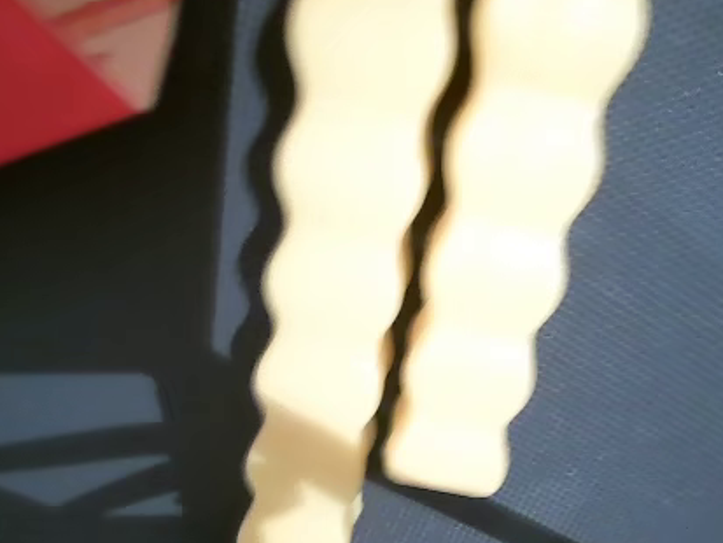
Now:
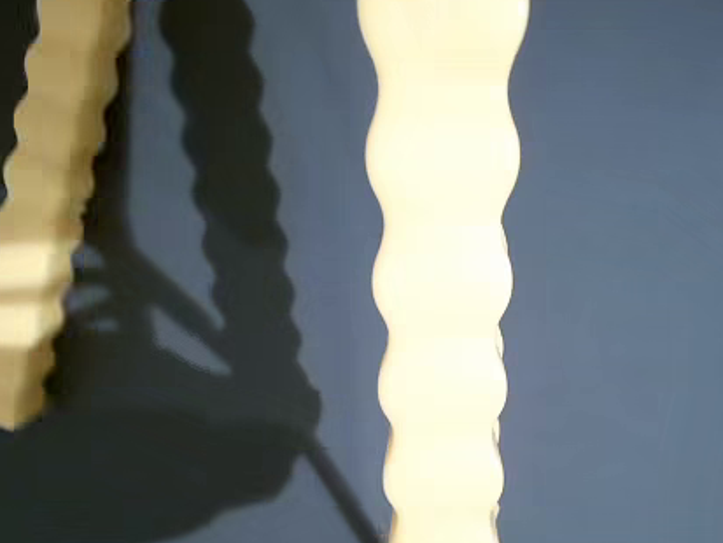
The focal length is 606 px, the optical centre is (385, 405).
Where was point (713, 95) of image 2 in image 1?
out of view
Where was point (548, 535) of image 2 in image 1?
out of view
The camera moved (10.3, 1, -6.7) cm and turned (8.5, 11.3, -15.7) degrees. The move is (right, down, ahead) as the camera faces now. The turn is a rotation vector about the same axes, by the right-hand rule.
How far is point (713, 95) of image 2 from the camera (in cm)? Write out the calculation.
Match in image 1: out of view, so can't triangulate
Estimated depth ≈ 16.8 cm
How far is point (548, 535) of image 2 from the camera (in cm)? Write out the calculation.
Match in image 1: out of view, so can't triangulate
Estimated depth ≈ 19.6 cm
